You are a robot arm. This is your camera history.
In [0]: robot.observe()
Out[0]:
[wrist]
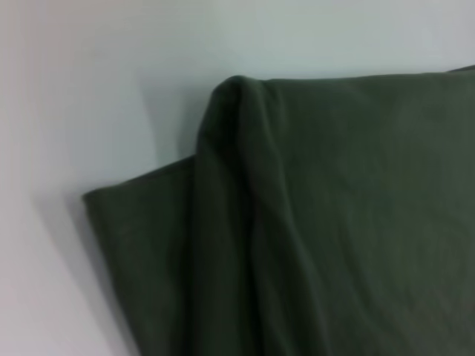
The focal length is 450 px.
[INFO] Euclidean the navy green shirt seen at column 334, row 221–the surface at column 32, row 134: 5.9 inches
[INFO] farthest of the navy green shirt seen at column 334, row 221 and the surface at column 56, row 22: The navy green shirt seen at column 334, row 221
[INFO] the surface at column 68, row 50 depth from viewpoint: 7.8 inches
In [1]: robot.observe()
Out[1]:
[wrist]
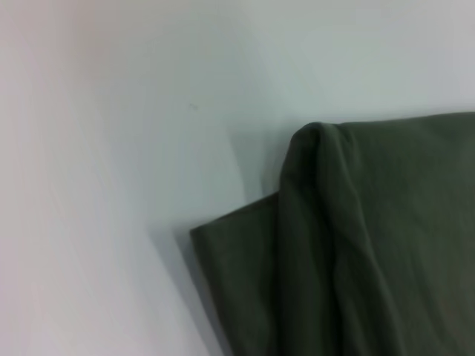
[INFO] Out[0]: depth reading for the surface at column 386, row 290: 9.6 inches
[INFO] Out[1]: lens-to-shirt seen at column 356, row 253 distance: 9.0 inches
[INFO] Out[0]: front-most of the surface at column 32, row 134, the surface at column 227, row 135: The surface at column 32, row 134
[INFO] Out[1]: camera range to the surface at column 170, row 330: 7.3 inches
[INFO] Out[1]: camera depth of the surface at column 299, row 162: 9.4 inches
